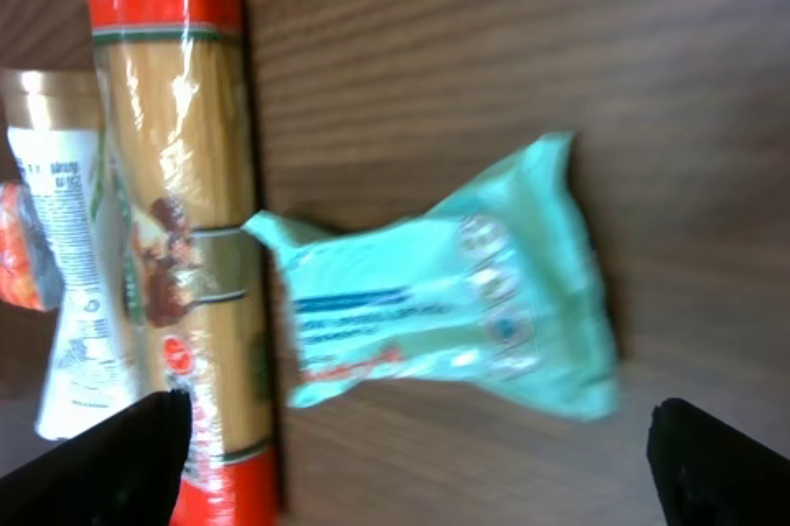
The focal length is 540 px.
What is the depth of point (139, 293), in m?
0.24
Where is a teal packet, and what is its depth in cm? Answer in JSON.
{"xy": [448, 296], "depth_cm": 16.5}
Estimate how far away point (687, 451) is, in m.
0.08
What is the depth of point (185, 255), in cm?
21.7
